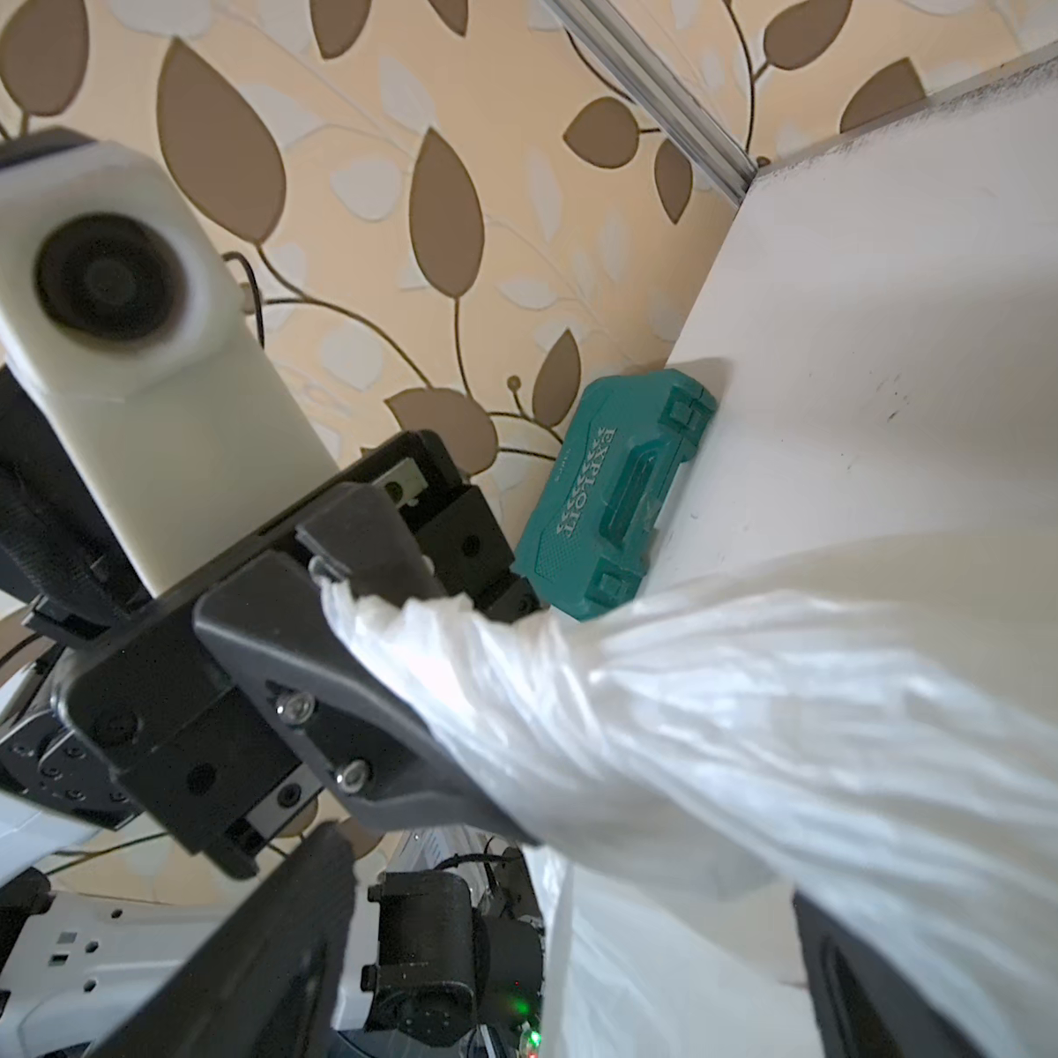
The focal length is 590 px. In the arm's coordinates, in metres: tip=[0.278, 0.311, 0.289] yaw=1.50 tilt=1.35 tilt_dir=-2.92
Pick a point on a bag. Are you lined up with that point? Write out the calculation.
Bag: pixel (436, 640)
Spot straight below the gripper: (566, 856)
Error right in the picture ≈ 0.015 m (measured parallel to the ground, though from here the point appears left of the landing spot)
Error up in the picture ≈ 0.016 m
Picture right, in the arm's axes = (cos(yaw), sin(yaw)) = (cos(1.50), sin(1.50)) = (0.071, 0.997)
Picture up, in the arm's axes = (-sin(yaw), cos(yaw)) = (-0.997, 0.071)
Move = error right * picture right + error up * picture up = 0.015 * (0.071, 0.997) + 0.016 * (-0.997, 0.071) = (-0.015, 0.016) m
Goal = tip + move = (0.278, 0.311) + (-0.015, 0.016) = (0.263, 0.327) m
Length of the move = sqrt((-0.015)^2 + 0.016^2) = 0.022 m
Lined up (within 0.02 m)? 0.022 >= 0.02, so no
